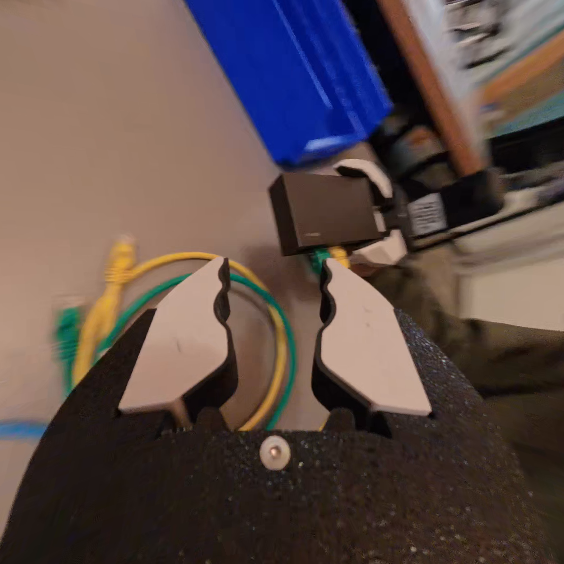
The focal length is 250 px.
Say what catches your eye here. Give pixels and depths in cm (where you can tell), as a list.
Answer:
- loose green plug (66, 333): 15.1 cm
- loose yellow plug (118, 260): 18.0 cm
- switch (325, 208): 17.9 cm
- green cord (290, 347)

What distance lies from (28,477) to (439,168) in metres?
1.401

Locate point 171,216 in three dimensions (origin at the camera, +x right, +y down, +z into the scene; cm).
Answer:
(-10.2, -6.1, 22.7)

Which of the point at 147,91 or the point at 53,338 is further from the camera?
the point at 147,91

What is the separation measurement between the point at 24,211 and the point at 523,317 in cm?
360.3

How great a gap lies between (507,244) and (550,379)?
13.521ft

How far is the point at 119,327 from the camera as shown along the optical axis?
172mm

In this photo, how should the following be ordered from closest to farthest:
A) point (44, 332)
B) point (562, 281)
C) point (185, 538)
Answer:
point (185, 538) → point (44, 332) → point (562, 281)

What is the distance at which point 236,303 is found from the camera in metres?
0.247

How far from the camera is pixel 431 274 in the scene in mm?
2739

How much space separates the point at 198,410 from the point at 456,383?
0.225 ft

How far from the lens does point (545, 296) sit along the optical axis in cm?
265.1

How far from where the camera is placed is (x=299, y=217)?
167 mm

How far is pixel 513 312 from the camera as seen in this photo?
8.874 ft

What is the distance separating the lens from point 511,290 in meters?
2.962

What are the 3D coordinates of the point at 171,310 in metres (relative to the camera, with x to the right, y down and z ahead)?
(-0.040, 0.010, 0.089)

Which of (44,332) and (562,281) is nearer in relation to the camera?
(44,332)

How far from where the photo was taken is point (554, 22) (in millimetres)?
3796
